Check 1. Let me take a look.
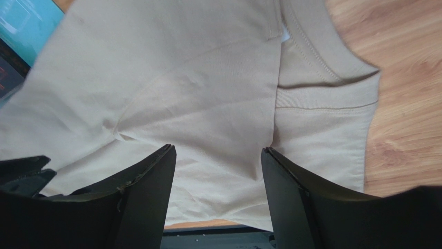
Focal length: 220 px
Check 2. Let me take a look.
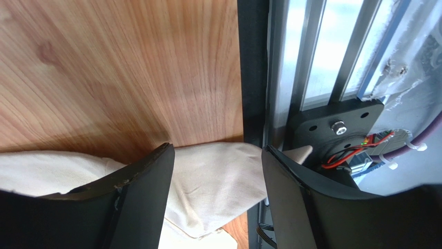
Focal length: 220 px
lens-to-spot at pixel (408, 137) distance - 22 centimeters
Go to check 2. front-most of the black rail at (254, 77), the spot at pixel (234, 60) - the spot at pixel (234, 60)
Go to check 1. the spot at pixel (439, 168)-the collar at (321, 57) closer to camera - the collar at (321, 57)
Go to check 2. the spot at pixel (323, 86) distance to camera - 15 centimeters
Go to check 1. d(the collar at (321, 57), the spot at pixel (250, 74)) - 6 centimeters
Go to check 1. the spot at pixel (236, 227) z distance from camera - 40 centimeters
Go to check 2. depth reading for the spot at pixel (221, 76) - 12 centimeters
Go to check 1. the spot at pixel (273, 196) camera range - 11 centimeters
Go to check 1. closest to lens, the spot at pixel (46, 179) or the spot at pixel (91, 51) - the spot at pixel (91, 51)
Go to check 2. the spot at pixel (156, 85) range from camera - 12 centimeters
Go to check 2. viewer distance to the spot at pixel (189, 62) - 11 centimeters
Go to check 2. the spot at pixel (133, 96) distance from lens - 12 centimeters
